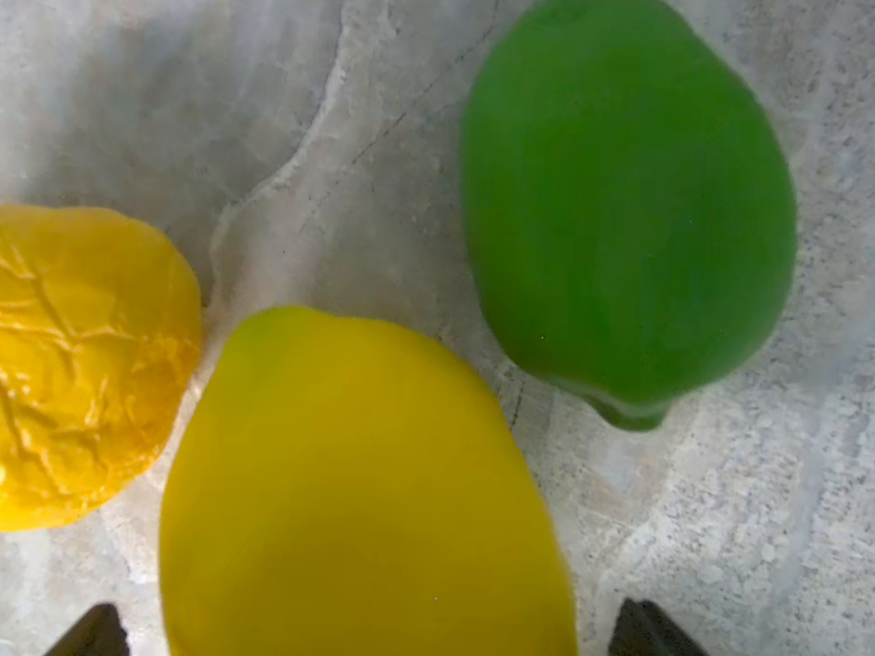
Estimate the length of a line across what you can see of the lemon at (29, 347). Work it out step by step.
Physical span ≈ 5.1 cm
Edges: (29, 207), (29, 528)
Span in the image = 528 - 207 = 321 px
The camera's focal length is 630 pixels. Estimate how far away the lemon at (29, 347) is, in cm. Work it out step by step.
Distance from the camera = focal length × physical span / span in the image = 630 × 5.1 / 321 = 10.0 cm
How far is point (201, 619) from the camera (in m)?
0.085
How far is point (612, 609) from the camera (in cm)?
13.5
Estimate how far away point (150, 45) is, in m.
0.141
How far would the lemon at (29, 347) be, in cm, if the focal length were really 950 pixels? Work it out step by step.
Distance from the camera = focal length × physical span / span in the image = 950 × 5.1 / 321 = 15.1 cm
